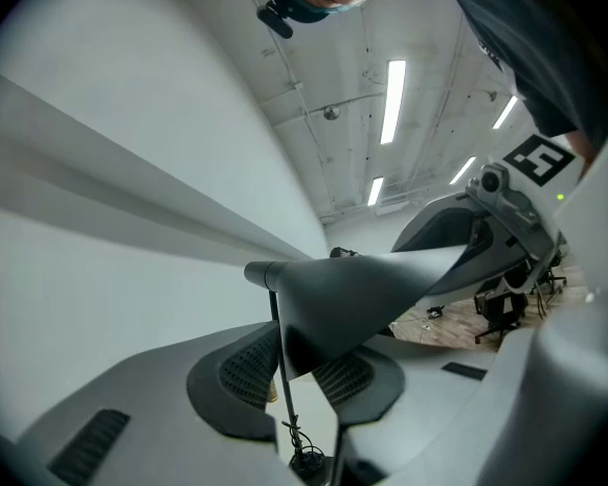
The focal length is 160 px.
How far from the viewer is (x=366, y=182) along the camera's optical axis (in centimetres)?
365.6

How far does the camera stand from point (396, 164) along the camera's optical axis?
3.252 metres

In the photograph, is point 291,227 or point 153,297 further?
point 291,227

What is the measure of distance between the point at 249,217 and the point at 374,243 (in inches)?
184.75

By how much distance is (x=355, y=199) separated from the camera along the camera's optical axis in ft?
13.977

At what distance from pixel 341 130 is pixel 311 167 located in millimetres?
787

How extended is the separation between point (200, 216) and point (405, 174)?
4716mm

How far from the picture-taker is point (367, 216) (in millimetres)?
4874

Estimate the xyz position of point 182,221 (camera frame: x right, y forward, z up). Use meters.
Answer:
(-0.424, 0.463, 0.079)

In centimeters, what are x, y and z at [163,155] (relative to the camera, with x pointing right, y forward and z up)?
(-33.7, 27.2, 21.8)

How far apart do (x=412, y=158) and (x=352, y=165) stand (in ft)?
5.510

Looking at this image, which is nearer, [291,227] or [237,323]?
[237,323]

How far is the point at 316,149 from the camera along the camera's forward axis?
2.117 metres

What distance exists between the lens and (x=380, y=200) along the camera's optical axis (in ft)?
14.427

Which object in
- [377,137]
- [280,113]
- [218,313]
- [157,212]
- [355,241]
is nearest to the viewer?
[157,212]

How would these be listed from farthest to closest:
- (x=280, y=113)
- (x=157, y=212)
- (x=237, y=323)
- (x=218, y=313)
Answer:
(x=280, y=113) → (x=237, y=323) → (x=218, y=313) → (x=157, y=212)

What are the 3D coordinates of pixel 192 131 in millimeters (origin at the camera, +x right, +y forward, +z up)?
(-355, 376, 366)

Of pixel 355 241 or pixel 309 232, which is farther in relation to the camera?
pixel 355 241

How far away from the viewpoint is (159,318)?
298 millimetres

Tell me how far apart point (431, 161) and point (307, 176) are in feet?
11.281

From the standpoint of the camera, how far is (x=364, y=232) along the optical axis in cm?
477.7

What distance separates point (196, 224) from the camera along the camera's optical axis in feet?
1.714

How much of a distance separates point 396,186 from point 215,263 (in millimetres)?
4982
